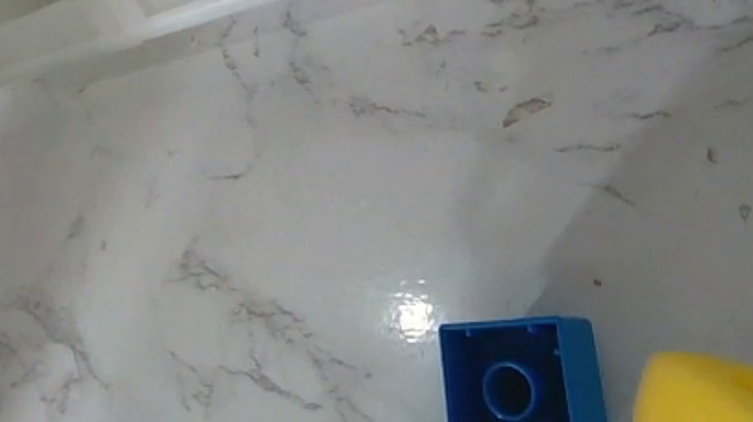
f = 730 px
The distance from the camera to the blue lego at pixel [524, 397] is 17 cm.
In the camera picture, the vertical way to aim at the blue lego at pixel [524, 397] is down.
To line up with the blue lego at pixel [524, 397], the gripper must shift right.
